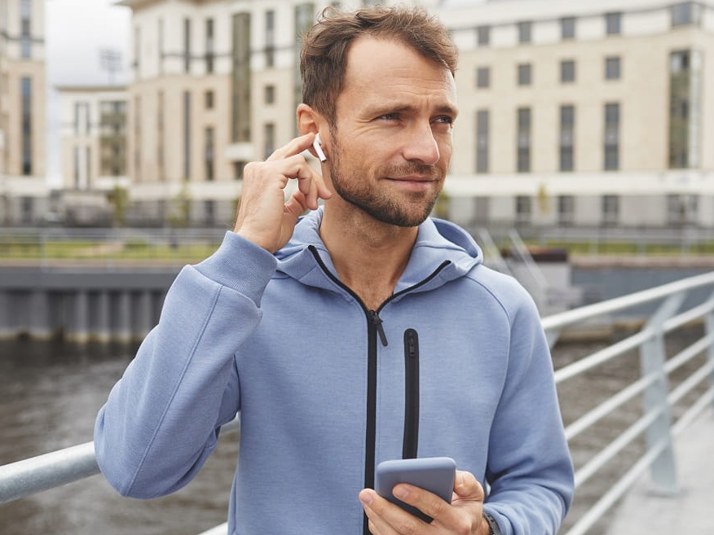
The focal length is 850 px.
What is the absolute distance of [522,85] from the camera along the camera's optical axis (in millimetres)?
47012

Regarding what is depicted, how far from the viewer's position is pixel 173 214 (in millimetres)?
52443

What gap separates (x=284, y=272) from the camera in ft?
4.85

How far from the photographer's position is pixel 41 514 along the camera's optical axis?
11.0 metres

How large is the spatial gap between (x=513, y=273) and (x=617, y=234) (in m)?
12.9

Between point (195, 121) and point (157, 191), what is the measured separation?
5.12 meters

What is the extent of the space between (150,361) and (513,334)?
25.9 inches

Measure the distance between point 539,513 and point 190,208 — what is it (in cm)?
5242

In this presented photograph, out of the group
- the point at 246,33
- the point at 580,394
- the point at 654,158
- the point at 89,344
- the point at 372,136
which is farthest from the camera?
the point at 246,33

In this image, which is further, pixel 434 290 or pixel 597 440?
pixel 597 440

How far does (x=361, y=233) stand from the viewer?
4.97ft

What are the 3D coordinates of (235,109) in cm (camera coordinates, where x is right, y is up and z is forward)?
(-758, 991, 5379)

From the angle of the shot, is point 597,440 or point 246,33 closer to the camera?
point 597,440

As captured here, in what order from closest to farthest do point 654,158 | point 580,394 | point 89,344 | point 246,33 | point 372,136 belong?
point 372,136
point 580,394
point 89,344
point 654,158
point 246,33

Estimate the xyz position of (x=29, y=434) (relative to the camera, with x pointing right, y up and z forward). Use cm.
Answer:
(-542, -277, 1420)

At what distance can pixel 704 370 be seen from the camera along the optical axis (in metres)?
5.13

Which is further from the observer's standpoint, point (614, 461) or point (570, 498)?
point (614, 461)

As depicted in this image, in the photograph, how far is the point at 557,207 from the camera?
46290 millimetres

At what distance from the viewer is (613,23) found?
44.8 m

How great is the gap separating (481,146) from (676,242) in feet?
72.6

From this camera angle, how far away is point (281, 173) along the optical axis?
1367 mm

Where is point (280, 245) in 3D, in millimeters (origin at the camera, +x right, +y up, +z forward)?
(-120, 34, 1342)

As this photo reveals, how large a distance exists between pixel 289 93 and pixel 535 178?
15683mm
